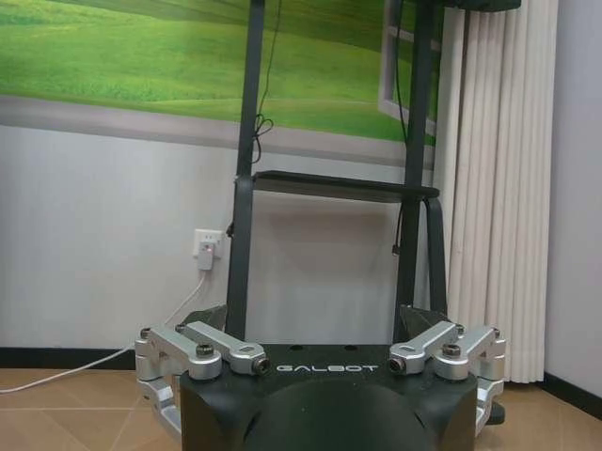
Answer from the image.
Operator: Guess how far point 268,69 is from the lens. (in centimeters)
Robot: approx. 114.7 centimeters
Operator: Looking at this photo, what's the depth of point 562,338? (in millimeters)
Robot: approx. 1129 millimeters
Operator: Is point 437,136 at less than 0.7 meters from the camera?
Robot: nope
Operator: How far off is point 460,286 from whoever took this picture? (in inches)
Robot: approx. 43.6 inches
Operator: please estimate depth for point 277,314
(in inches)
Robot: approx. 46.0 inches
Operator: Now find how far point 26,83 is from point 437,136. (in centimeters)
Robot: approx. 124.1 centimeters
